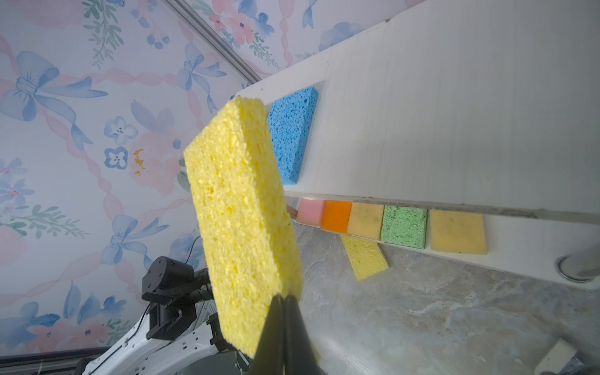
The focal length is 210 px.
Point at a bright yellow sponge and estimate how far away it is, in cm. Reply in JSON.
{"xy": [247, 229], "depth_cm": 10.0}
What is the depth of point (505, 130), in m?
0.136
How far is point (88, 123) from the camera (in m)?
0.543
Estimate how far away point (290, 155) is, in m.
0.244
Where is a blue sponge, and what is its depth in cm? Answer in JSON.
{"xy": [292, 110], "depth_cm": 27.1}
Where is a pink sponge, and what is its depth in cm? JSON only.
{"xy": [311, 207], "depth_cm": 54.2}
